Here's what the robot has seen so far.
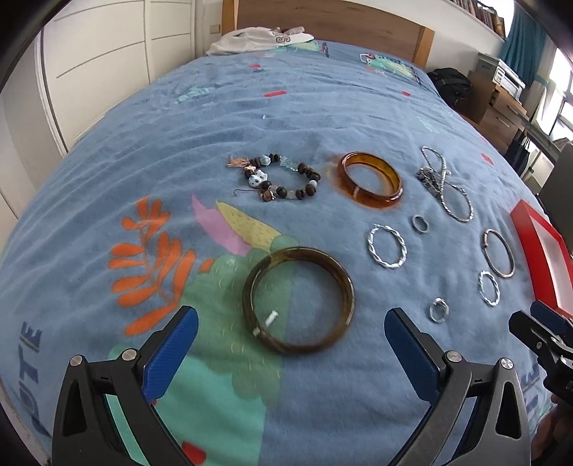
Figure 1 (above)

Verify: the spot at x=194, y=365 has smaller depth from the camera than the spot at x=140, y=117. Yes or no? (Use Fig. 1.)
yes
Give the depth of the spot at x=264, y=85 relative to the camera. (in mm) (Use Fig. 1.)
390
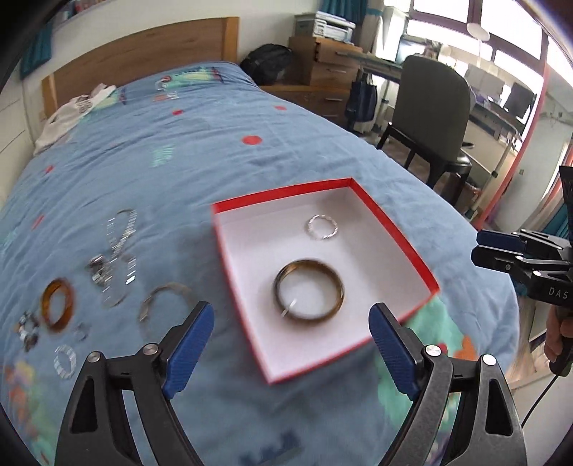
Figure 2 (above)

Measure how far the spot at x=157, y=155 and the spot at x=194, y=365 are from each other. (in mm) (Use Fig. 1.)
236
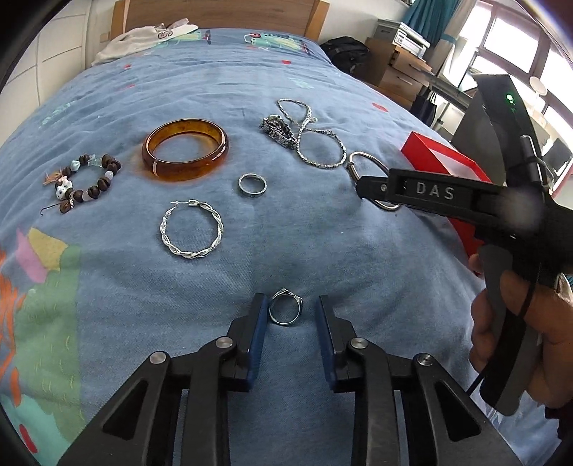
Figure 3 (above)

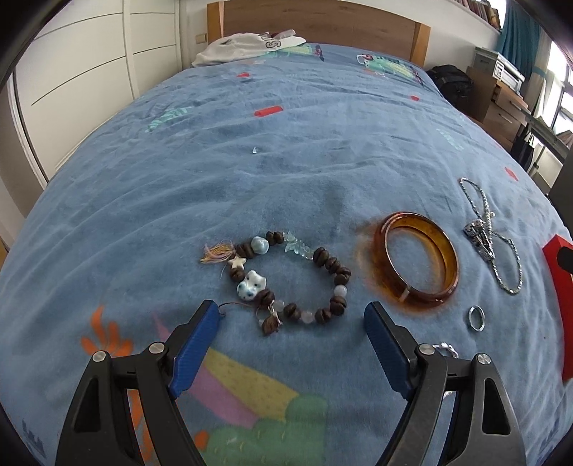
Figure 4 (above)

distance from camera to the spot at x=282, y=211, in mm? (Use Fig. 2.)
303
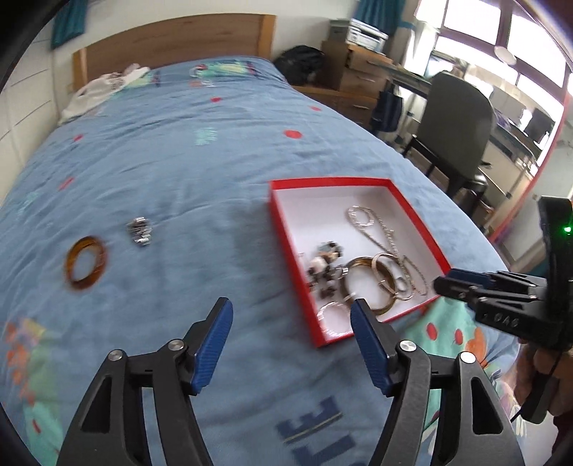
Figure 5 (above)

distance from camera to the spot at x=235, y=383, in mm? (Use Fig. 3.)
65
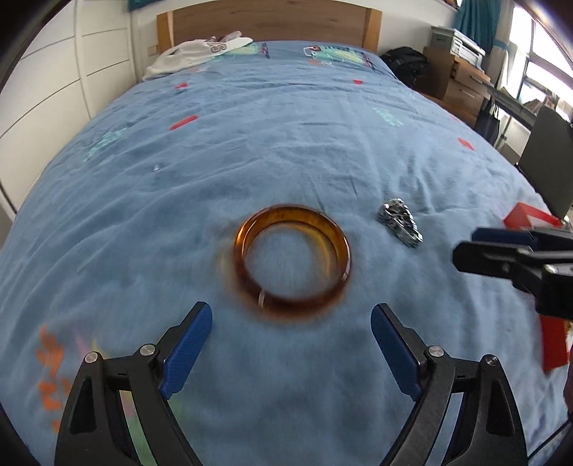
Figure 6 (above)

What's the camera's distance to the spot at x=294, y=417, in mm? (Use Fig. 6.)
89
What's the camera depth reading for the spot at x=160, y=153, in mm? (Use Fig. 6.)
214
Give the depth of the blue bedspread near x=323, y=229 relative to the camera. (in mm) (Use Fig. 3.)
145
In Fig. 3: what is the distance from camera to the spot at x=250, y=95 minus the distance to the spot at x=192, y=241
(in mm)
131
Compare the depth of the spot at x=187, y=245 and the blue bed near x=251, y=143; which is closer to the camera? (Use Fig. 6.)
spot at x=187, y=245
